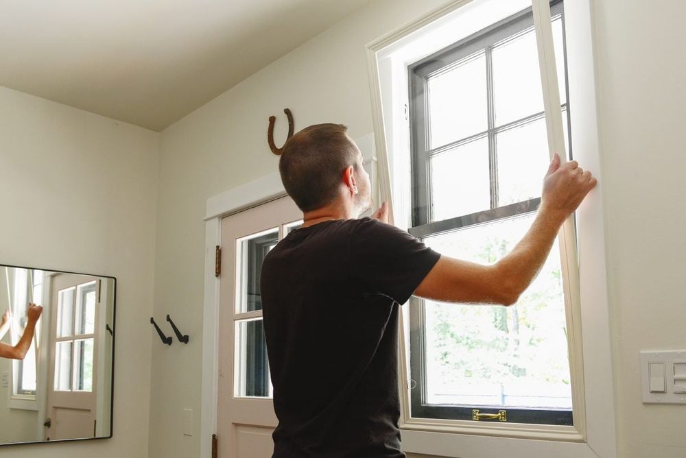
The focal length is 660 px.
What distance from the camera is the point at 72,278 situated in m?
3.25

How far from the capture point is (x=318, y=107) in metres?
2.68

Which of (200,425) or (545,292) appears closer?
(545,292)

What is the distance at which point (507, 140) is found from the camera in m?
1.74

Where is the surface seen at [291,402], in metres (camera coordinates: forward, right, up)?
(1.40, -0.11, -0.37)

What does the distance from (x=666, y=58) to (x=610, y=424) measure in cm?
83

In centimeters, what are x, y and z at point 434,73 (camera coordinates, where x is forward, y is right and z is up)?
(196, 27, 46)

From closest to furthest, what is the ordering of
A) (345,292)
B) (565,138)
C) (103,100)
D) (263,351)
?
(345,292) < (565,138) < (263,351) < (103,100)

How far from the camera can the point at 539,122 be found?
167cm

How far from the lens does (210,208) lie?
10.6 ft

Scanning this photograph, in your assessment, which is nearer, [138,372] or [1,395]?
[1,395]

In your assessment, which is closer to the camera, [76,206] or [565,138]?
[565,138]

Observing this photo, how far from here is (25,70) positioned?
9.92ft

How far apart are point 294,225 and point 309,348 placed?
4.46ft

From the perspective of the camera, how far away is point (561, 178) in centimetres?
152

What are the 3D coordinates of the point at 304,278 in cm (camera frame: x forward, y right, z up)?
(138, -8, -10)

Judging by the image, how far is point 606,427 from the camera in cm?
146

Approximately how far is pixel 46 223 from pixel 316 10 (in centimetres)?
172

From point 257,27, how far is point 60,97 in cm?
126

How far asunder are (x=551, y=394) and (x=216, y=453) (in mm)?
1805

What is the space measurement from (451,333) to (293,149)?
72 cm

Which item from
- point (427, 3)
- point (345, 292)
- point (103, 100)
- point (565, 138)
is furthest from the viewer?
point (103, 100)

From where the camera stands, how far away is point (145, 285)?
11.7 ft
